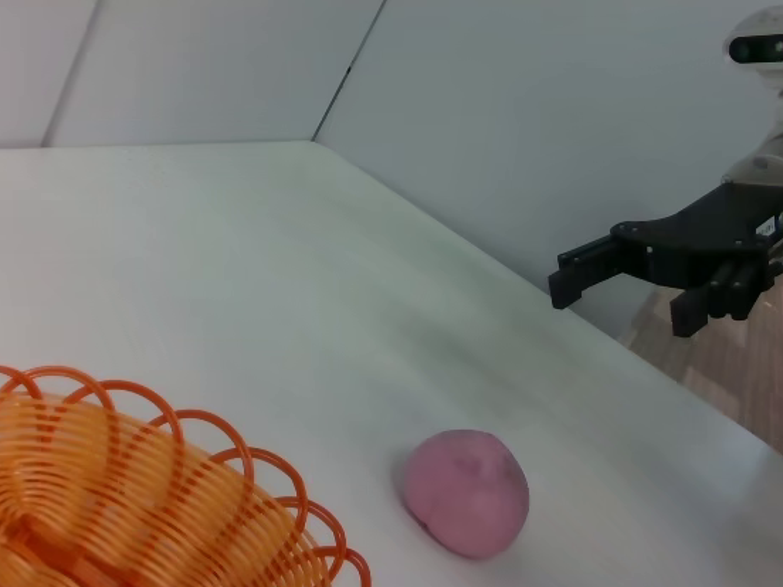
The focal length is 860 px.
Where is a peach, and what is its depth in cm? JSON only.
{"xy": [464, 491], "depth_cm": 41.2}
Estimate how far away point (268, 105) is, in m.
0.82
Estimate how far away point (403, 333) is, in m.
0.63
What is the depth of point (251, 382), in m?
0.48
